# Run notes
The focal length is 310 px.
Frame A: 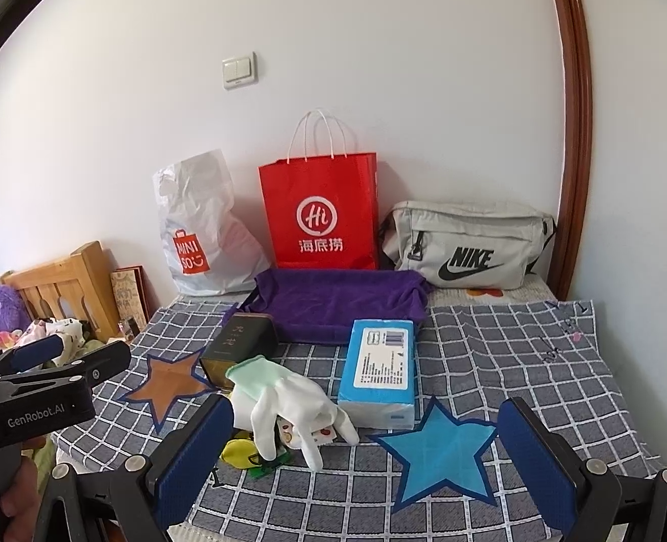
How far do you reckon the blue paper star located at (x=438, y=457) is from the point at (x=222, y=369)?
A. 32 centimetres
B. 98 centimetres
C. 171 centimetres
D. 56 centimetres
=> A
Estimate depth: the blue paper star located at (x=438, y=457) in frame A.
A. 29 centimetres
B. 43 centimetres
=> A
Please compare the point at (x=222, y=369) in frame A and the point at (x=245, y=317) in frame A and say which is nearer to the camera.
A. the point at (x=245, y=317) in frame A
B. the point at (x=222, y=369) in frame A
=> B
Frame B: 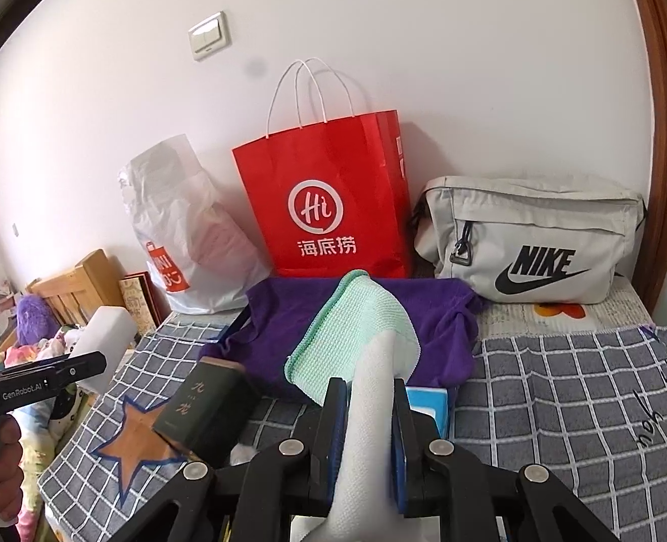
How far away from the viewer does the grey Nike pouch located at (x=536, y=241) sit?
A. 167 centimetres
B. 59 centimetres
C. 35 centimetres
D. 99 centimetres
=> C
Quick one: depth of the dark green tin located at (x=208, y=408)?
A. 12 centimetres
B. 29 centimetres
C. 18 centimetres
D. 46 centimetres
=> B
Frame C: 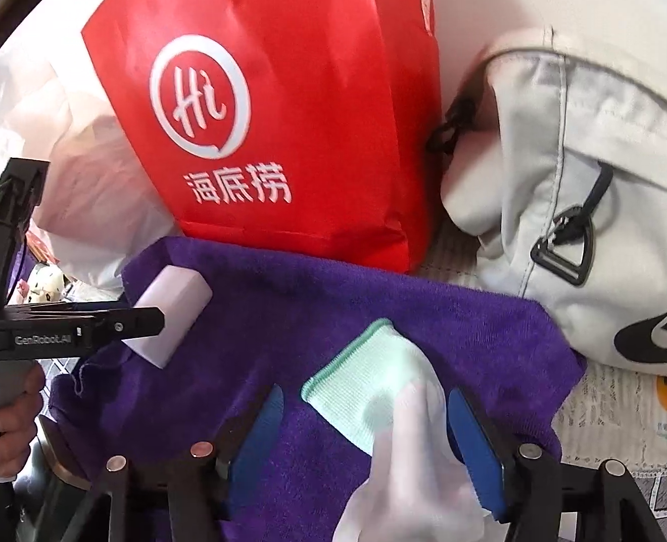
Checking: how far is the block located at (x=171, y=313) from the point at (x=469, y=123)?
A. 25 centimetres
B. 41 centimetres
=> A
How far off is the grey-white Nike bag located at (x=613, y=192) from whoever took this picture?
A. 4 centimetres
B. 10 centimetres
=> B
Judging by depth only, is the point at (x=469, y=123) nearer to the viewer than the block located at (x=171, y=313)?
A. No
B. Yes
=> B
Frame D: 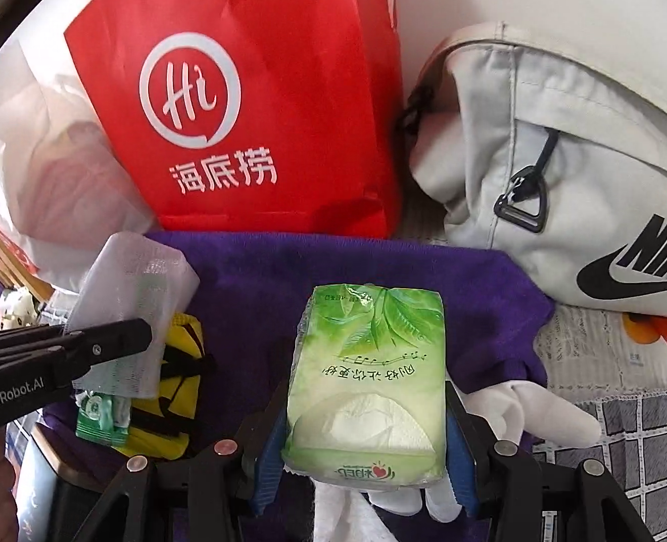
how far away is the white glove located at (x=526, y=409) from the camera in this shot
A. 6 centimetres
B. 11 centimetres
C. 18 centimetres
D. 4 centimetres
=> B
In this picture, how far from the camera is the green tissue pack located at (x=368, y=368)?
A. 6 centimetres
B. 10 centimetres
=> B
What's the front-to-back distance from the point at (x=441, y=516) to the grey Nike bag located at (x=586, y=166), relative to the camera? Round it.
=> 3 centimetres.
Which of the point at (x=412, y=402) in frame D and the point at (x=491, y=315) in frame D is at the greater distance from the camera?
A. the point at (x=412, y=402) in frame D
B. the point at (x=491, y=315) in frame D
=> B
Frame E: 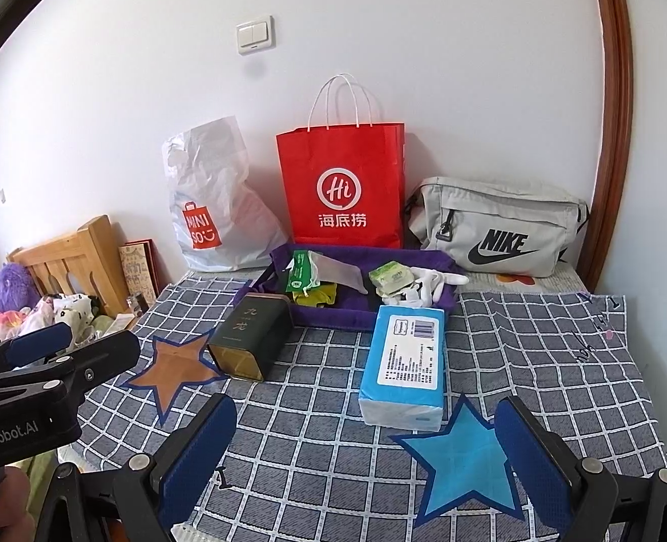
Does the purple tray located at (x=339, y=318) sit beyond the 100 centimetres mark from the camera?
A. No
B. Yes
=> A
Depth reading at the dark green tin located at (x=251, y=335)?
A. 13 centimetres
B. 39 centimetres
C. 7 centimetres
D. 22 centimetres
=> B
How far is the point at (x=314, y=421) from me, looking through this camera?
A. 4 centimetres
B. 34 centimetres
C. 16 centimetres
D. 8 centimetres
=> B
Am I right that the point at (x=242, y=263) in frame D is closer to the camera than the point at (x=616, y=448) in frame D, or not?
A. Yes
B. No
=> B
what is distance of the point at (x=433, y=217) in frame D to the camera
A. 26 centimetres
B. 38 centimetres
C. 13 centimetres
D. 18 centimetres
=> A
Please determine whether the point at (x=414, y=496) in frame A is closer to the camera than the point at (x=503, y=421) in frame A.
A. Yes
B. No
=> B
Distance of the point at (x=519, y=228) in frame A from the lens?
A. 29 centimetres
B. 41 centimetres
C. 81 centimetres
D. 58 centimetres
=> D
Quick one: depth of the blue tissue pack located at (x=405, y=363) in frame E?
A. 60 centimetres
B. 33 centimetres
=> B
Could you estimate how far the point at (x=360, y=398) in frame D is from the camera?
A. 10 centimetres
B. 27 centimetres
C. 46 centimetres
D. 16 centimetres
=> A
